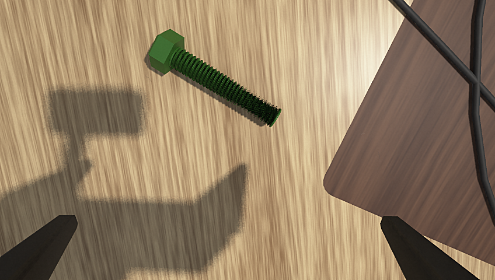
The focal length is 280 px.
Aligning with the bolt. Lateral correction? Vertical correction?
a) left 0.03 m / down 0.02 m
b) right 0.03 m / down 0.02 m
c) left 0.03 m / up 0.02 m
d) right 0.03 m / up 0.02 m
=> c
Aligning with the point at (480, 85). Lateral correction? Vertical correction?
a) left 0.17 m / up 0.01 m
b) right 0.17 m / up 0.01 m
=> b
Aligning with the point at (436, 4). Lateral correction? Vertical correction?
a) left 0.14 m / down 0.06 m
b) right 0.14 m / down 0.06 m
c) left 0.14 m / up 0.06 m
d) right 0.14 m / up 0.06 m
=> d
